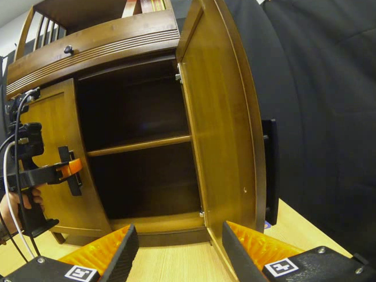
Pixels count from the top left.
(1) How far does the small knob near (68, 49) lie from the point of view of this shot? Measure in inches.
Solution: Roughly 13.7 in from the viewpoint.
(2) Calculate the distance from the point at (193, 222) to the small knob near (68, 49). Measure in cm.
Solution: Best guess: 65.0 cm.
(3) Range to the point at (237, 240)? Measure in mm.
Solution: About 105 mm from the camera.
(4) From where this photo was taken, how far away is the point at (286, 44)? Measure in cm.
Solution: That's 84.2 cm.
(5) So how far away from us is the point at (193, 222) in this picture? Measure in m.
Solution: 0.490 m from the camera.
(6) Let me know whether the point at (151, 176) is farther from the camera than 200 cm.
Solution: nope
